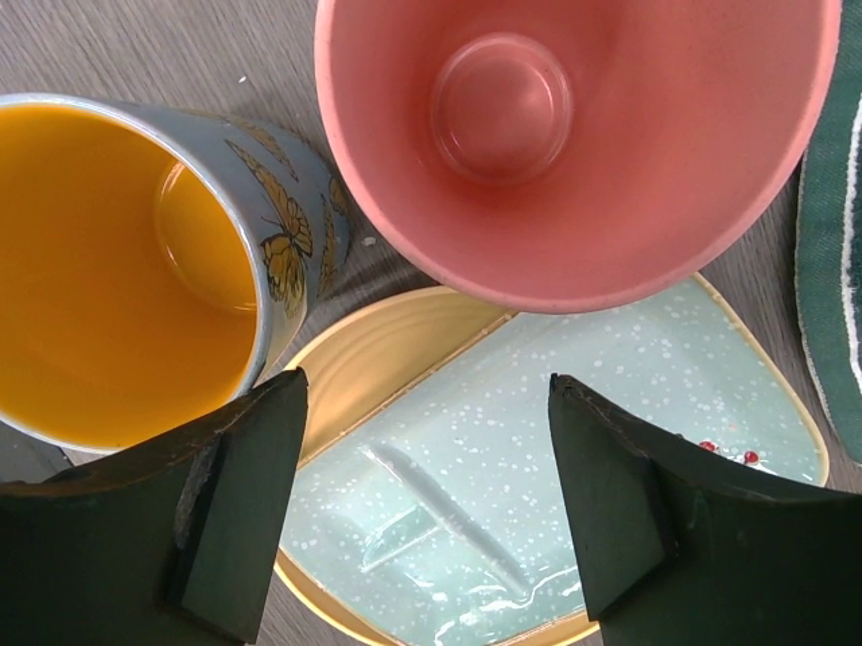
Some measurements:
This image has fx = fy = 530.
Question: How far past the fingertips, in the pointing direction, is the pink cup?
A) 55 mm
B) 104 mm
Answer: B) 104 mm

Question: Left of the end effector or right of it, where's the pink cup?
A) left
B) right
Answer: B) right

